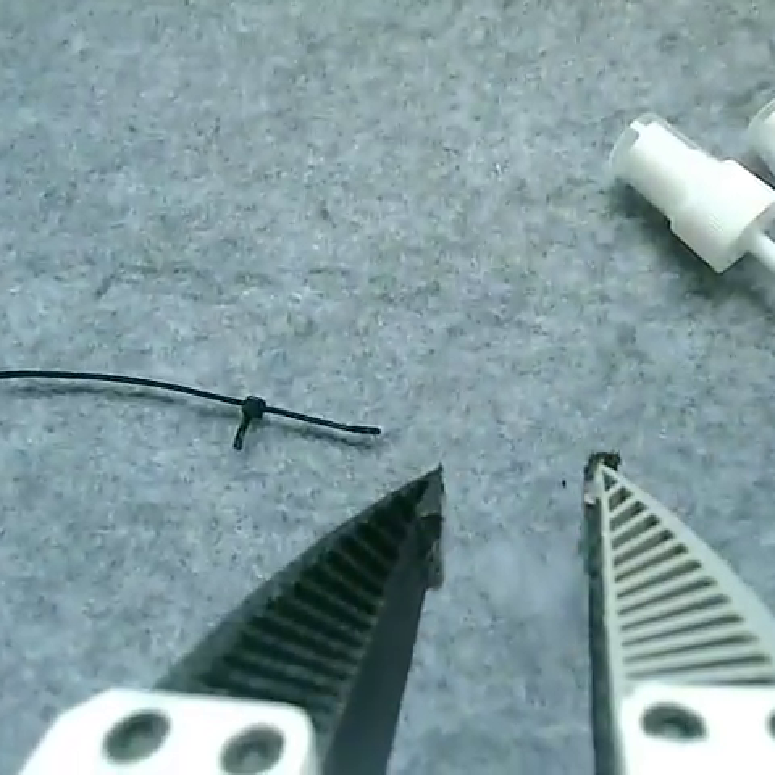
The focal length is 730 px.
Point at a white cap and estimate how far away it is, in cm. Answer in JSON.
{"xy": [717, 205], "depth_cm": 17.4}
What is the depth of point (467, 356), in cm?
19.0
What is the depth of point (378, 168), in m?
0.210
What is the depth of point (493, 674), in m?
0.167
